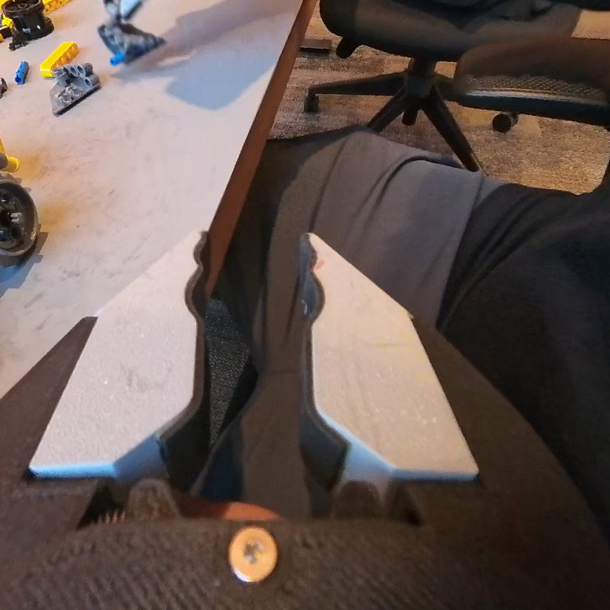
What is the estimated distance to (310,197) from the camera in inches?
11.78

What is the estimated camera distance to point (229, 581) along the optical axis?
5.0 centimetres

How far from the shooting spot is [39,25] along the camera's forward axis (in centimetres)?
26.5

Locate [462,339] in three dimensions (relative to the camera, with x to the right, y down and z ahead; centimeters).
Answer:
(7.5, 1.4, 21.2)

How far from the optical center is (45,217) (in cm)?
17.6

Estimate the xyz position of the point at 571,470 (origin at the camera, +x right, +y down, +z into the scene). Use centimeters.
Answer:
(8.5, 5.2, 14.9)

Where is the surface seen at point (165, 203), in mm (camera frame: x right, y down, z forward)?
(-69, -51, 183)

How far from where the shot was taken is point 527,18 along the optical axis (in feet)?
2.567

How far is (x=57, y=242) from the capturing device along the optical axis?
16.8 cm

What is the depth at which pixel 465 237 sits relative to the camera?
0.904 ft

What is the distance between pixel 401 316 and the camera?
0.322 ft

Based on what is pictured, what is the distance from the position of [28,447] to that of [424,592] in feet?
0.200

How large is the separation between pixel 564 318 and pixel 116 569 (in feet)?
0.583

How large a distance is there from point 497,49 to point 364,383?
0.377 meters

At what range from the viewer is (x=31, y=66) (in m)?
0.248
